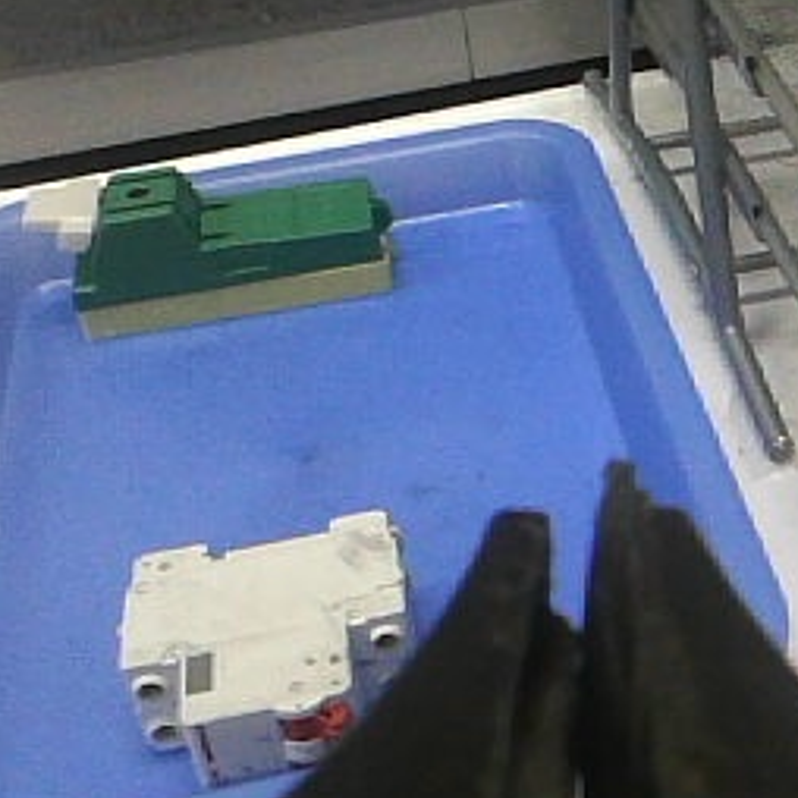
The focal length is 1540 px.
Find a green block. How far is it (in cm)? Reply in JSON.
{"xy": [177, 259], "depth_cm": 58.4}
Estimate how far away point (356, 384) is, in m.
0.560
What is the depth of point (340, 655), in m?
0.410
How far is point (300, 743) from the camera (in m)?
0.403
